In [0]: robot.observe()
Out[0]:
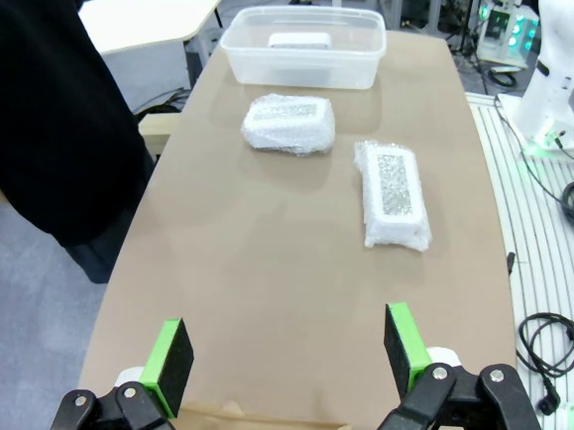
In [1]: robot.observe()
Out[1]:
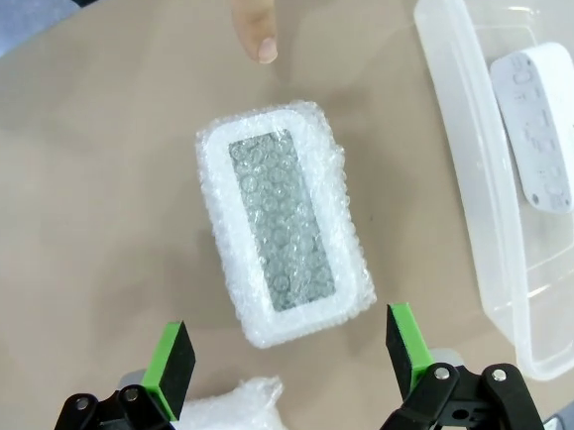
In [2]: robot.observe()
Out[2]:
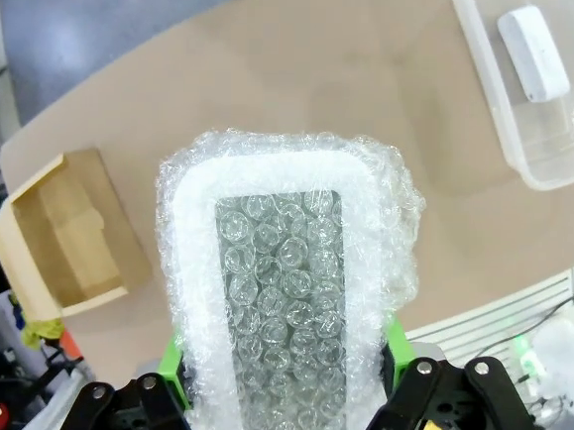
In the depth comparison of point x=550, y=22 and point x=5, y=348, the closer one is point x=550, y=22.
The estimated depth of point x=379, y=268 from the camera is 4.3 in.
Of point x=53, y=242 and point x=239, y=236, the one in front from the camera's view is point x=239, y=236.
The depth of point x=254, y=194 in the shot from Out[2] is 4.1 in.
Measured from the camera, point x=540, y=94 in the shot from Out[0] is 26.7 in away.
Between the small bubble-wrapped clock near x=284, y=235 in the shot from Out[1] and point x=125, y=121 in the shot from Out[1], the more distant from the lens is point x=125, y=121 in the shot from Out[1].
